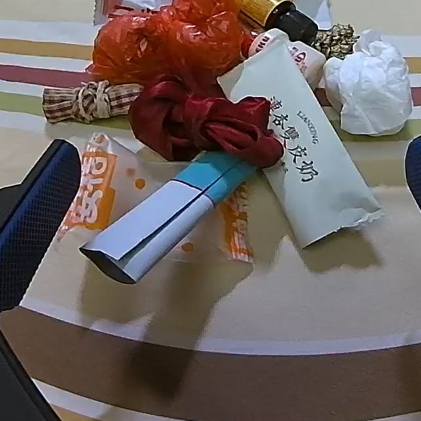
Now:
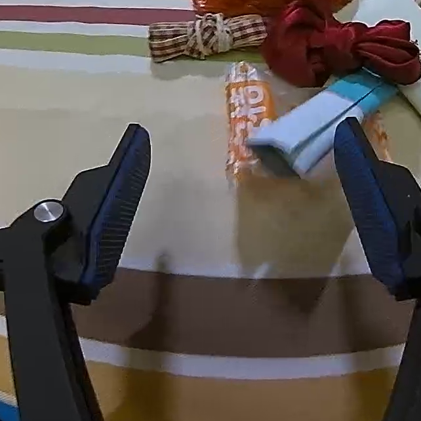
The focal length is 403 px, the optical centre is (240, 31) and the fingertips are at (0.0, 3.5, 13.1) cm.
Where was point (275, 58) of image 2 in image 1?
[139, 130]
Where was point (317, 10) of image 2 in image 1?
[184, 84]
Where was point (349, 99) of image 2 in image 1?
[196, 186]
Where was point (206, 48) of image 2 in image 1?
[87, 114]
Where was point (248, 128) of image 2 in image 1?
[83, 197]
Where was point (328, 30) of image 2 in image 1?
[190, 104]
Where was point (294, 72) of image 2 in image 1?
[157, 144]
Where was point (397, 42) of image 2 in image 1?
[242, 125]
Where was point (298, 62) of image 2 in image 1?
[157, 136]
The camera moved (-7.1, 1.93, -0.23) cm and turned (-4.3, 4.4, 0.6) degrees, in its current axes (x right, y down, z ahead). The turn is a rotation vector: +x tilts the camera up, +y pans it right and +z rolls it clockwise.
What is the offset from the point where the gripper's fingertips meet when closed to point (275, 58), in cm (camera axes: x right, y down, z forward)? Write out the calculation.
Match in image 1: (139, 130)
Lens distortion: small
Without the rotation = (139, 130) rotated by (4.3, -4.4, -0.6) degrees = (108, 101)
Parallax in x = 108 − 275 = -167 px
Pixels from centre = 108 − 240 = -132 px
Depth = (focal length × move right − pixels from centre × move ahead) / parallax = (403 × (-7.1) − (-132) × (-0.23)) / (-167) = (-2861.3 − 30.36) / (-167) = -2891.66 / (-167) = 17.3 cm
Right of the camera = (x − centre x) × depth / focal length = (275 − 240) × 17.3 / 403 = 1.5 cm
Down from the camera = (y − centre y) × depth / focal length = (58 − 31) × 17.3 / 403 = 1.2 cm
From the fingertips = (right, down, depth) − fingertips = (1.5, 1.2, 17.3) − (0.0, 3.5, 13.1) = (1.5, -2.3, 4.2) cm
Between the fingers? no
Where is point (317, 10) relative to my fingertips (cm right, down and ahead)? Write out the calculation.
Match in image 1: (184, 84)
Lens distortion: small
Without the rotation = (184, 84) rotated by (4.3, -4.4, -0.6) degrees = (153, 55)
Parallax in x = 153 − 317 = -164 px
Pixels from centre = 153 − 240 = -87 px
Depth = (focal length × move right − pixels from centre × move ahead) / parallax = (403 × (-7.1) − (-87) × (-0.23)) / (-164) = (-2861.3 − 20.01) / (-164) = -2881.31 / (-164) = 17.6 cm
Right of the camera = (x − centre x) × depth / focal length = (317 − 240) × 17.6 / 403 = 3.4 cm
Down from the camera = (y − centre y) × depth / focal length = (10 − 31) × 17.6 / 403 = -0.9 cm
From the fingertips = (right, down, depth) − fingertips = (3.4, -0.9, 17.6) − (0.0, 3.5, 13.1) = (3.4, -4.4, 4.5) cm
Between the fingers? no
